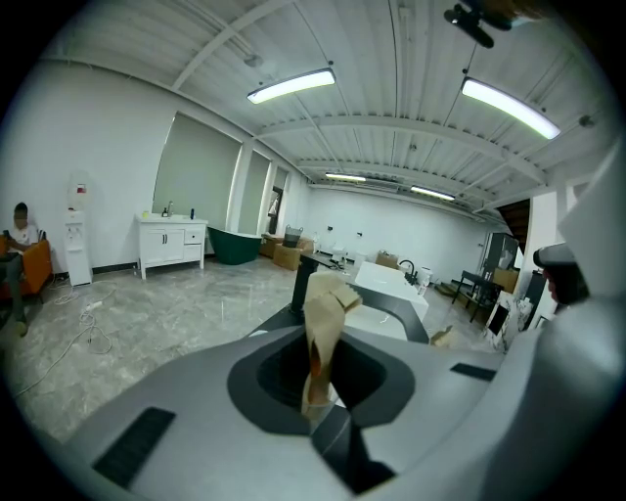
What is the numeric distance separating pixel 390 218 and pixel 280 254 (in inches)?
142.00

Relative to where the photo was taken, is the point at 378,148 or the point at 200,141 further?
the point at 378,148

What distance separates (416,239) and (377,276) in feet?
11.259

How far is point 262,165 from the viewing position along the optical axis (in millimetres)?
3321

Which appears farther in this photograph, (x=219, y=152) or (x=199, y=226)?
(x=219, y=152)

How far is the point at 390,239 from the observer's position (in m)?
4.423

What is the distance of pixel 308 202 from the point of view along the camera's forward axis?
534.6 centimetres

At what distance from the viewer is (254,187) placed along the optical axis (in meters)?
3.322

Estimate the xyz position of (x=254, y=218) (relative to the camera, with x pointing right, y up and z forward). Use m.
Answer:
(-1.495, 0.850, 3.609)

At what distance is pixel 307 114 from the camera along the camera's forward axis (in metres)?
1.758

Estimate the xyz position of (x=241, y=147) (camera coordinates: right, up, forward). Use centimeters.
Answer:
(-155.3, 226.5, 262.1)

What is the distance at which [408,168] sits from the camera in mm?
2872

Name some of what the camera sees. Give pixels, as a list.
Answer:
- beige paper-wrapped toothbrush [326, 322]

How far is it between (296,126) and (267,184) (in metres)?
1.757

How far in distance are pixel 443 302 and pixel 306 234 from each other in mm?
4647

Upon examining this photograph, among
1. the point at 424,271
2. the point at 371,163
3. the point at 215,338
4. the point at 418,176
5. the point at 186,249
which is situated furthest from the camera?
the point at 424,271

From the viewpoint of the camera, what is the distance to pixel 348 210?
4.826 metres

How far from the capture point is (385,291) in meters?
1.330
